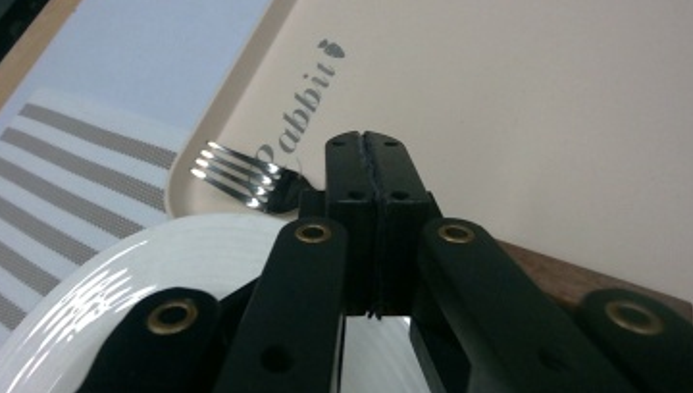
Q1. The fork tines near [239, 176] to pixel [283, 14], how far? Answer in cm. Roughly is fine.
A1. 11 cm.

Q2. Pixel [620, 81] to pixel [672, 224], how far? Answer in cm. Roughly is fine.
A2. 6 cm.

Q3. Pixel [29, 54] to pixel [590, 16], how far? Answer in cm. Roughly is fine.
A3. 43 cm.

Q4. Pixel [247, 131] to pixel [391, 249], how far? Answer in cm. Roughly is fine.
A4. 16 cm.

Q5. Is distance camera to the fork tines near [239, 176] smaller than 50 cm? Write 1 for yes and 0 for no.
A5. 1

